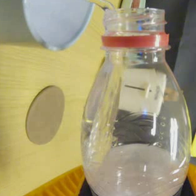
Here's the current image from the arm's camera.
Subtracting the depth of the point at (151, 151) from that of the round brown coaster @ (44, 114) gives twenty-three centimetres.
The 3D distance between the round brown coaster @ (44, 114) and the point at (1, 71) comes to twelve centimetres.
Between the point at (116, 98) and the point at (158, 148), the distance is three centimetres.
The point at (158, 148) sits nine centimetres from the camera.
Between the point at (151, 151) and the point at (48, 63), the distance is twenty-six centimetres.
